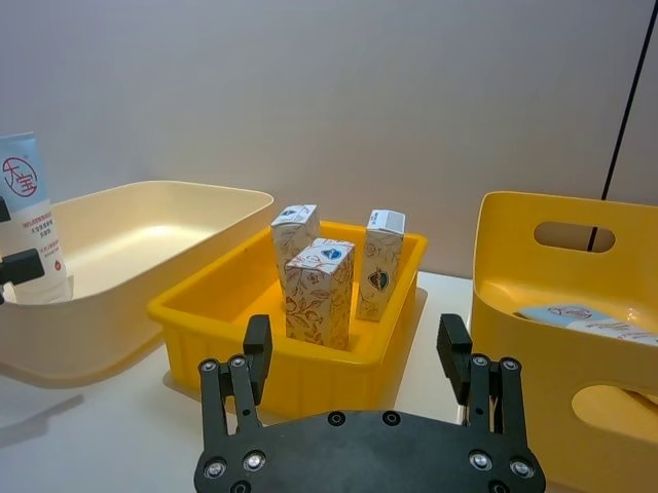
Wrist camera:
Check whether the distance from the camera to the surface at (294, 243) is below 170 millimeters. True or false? False
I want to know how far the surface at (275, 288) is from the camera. 474 millimeters
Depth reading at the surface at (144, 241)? 598 millimeters
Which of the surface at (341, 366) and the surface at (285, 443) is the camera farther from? The surface at (341, 366)
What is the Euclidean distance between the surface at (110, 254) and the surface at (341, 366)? 447 millimeters
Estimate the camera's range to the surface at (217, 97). 551 millimeters
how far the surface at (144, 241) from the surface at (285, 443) 554 millimeters
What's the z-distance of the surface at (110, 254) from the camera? 558 millimeters
